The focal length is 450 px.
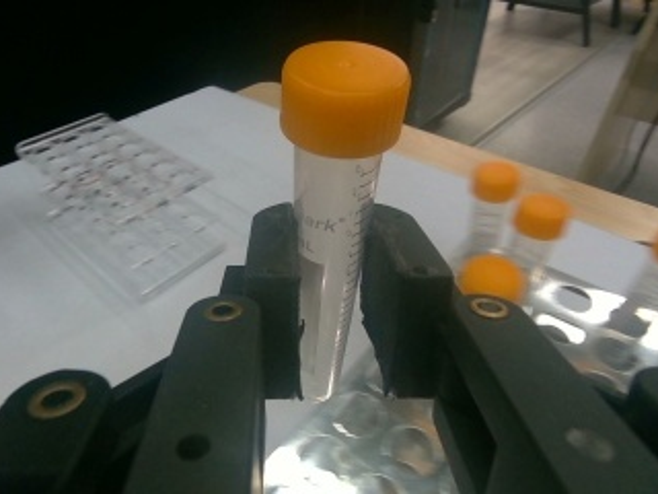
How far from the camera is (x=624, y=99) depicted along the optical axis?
1353mm

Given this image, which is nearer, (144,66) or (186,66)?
(144,66)

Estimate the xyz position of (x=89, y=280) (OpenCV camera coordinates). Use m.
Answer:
(-0.184, 0.026, 0.331)

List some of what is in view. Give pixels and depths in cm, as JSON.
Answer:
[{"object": "metal rack", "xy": [570, 318], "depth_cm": 21.9}, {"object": "orange cap", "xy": [344, 108], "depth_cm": 6.8}]

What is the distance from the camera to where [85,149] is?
345 millimetres

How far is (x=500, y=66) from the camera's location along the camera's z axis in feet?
8.845

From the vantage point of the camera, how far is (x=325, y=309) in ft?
0.320

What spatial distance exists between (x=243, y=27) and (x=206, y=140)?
61.0 centimetres

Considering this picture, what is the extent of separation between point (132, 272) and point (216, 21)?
2.479ft

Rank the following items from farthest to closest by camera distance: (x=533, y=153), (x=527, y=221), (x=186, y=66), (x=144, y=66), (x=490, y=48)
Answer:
(x=490, y=48)
(x=533, y=153)
(x=186, y=66)
(x=144, y=66)
(x=527, y=221)

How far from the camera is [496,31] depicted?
128.03 inches

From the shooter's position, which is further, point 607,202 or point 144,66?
point 144,66

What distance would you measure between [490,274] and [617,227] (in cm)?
34.2

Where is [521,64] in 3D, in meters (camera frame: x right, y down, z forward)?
(1.133, -1.079, 2.720)

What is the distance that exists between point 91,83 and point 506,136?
1.779 meters

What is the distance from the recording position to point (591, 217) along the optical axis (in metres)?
0.436

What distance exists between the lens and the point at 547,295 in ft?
0.752

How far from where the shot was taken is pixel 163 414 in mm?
50
